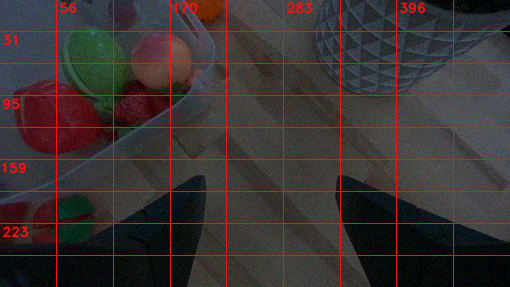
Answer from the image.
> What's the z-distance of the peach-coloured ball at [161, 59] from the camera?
0.223 metres
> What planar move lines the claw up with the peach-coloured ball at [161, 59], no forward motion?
0.091 metres left; 0.044 metres up
